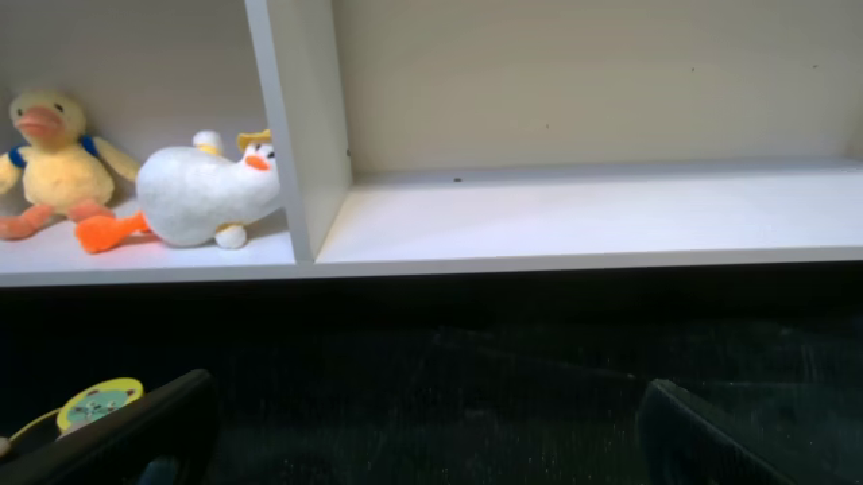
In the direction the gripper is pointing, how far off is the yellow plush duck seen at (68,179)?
11.3 in
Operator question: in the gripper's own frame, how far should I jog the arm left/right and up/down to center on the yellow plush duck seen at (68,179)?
12.7 in to the left, 2.2 in down
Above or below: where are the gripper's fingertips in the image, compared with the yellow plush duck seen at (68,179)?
below
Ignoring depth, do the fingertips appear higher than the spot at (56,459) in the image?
yes
